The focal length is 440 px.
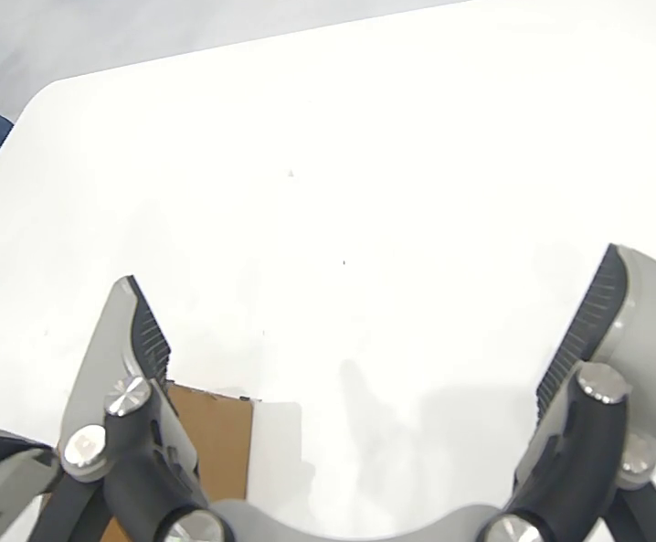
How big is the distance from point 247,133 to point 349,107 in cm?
10.6

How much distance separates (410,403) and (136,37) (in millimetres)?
2457

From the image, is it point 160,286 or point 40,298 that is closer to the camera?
point 160,286

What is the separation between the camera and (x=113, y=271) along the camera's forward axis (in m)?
0.42

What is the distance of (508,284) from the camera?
268 mm

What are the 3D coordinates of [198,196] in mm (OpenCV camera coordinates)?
(-118, -70, 417)

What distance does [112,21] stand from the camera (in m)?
2.35

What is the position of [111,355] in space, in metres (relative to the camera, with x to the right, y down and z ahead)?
(-0.045, 0.018, 0.094)

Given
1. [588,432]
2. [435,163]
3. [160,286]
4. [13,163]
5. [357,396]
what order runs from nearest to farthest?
[588,432] → [357,396] → [435,163] → [160,286] → [13,163]

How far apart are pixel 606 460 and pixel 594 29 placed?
1.190 ft

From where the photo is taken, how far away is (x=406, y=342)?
280 millimetres

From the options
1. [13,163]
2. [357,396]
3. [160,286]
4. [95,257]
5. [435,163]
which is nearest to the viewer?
[357,396]

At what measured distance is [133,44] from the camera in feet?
7.00

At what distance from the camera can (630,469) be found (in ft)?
0.24

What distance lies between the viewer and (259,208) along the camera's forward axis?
0.38 meters

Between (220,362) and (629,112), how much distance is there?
33.2 cm

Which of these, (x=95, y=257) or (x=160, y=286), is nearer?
(x=160, y=286)

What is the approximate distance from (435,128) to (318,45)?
0.18 metres

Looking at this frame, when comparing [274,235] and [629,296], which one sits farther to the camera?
[274,235]

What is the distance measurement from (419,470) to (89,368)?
0.21 meters

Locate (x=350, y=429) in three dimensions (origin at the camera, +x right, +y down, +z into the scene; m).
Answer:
(0.016, 0.096, 0.272)

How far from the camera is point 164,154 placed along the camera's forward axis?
46.9 cm

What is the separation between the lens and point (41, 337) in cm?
42.3
